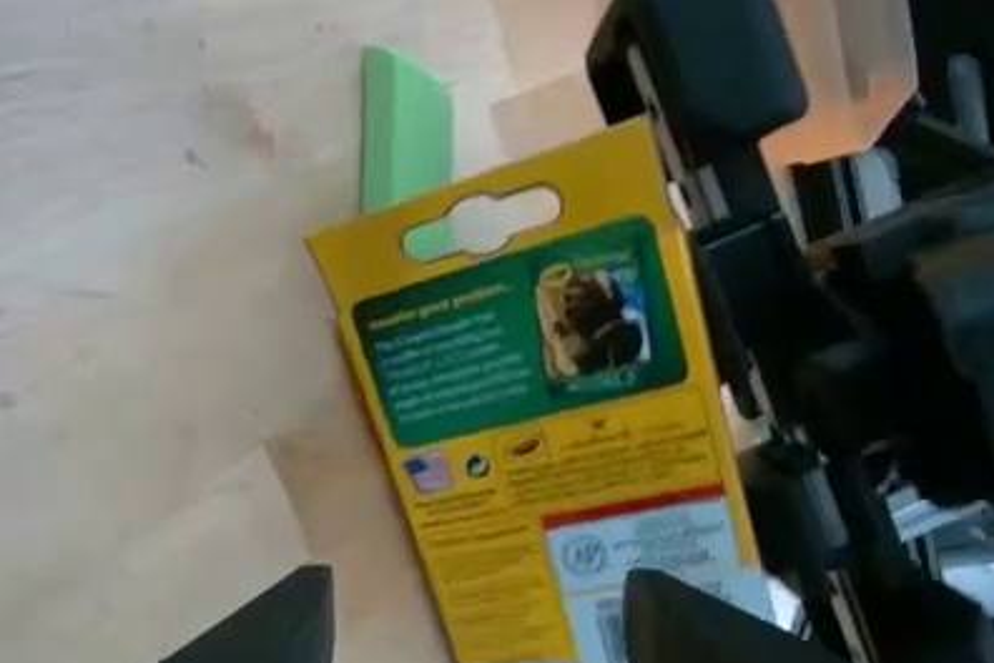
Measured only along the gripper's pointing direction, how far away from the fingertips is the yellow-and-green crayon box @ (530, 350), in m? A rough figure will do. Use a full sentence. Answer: Along the tool axis, the yellow-and-green crayon box @ (530, 350) sits beyond the tool tip by 0.07 metres.
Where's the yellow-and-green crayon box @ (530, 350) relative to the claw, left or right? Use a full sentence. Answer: The side of the gripper that the yellow-and-green crayon box @ (530, 350) is on is the right.
